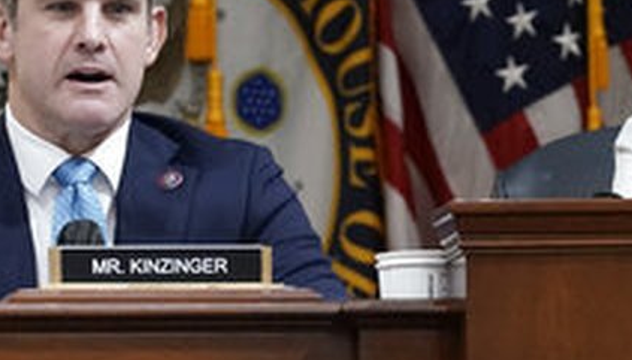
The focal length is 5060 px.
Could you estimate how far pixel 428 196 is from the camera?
1207 centimetres

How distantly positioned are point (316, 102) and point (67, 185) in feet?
11.9

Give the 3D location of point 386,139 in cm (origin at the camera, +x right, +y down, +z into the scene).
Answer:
(17, -9, 1189)

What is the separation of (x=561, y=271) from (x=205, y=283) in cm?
64

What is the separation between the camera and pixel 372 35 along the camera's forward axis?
11.9m

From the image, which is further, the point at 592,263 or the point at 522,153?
the point at 522,153

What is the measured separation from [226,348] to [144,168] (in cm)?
229

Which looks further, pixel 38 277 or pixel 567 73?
pixel 567 73

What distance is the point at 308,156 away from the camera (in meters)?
11.9

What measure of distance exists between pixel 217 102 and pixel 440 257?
16.3ft

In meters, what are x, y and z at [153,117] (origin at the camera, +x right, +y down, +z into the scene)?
(-0.28, -0.11, 8.85)

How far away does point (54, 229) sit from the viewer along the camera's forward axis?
817 centimetres

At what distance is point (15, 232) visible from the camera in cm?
810

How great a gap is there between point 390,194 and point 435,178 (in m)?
0.23

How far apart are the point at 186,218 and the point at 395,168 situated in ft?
11.5

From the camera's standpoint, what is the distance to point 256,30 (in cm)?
1186

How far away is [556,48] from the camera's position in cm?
1182

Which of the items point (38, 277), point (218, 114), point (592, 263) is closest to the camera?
point (592, 263)

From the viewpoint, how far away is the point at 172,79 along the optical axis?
11739 millimetres

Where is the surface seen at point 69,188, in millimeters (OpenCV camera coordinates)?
(-403, 15, 8275)

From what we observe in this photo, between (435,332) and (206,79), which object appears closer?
(435,332)

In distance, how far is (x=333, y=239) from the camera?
1188 centimetres

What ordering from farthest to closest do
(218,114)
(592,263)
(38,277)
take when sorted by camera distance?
1. (218,114)
2. (38,277)
3. (592,263)
